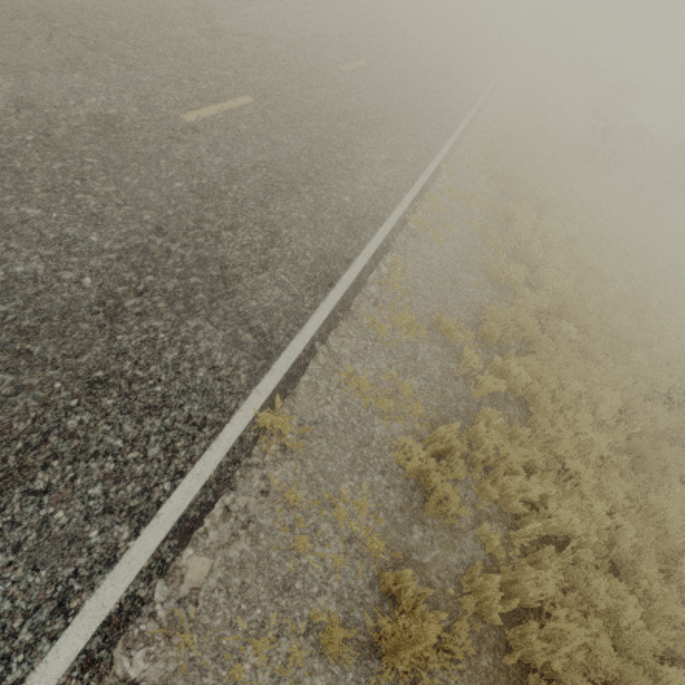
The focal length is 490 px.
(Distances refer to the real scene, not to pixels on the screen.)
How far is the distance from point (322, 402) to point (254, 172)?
434 cm

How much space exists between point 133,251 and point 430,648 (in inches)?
207

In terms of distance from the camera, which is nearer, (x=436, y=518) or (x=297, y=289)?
(x=436, y=518)

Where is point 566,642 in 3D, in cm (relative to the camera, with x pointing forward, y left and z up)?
(506, -244, -324)

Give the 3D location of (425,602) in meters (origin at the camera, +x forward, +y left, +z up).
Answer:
(5.11, -0.90, -2.74)

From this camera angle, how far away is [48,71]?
7559mm

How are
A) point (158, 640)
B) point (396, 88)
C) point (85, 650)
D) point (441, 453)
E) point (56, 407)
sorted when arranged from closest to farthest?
point (85, 650) < point (158, 640) < point (56, 407) < point (441, 453) < point (396, 88)

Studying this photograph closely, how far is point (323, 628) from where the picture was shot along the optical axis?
14.8 feet

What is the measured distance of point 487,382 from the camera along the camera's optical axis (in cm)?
731

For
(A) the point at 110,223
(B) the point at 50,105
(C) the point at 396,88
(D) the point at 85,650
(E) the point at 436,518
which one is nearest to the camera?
(D) the point at 85,650

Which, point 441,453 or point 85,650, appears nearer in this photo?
point 85,650

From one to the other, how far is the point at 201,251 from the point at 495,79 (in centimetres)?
2600

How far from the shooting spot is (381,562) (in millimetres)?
5180

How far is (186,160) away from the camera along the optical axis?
25.3 ft

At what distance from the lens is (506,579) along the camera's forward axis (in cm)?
563

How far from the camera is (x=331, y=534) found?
5.14 metres

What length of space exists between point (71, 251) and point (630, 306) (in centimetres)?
1320

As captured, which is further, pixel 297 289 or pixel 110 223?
pixel 297 289

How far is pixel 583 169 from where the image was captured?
23.6 meters

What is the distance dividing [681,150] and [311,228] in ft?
86.4

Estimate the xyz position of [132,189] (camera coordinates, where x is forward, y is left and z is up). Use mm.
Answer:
(6743, 2652, 1963)

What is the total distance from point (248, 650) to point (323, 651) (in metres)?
0.66

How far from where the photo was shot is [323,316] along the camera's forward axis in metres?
7.08
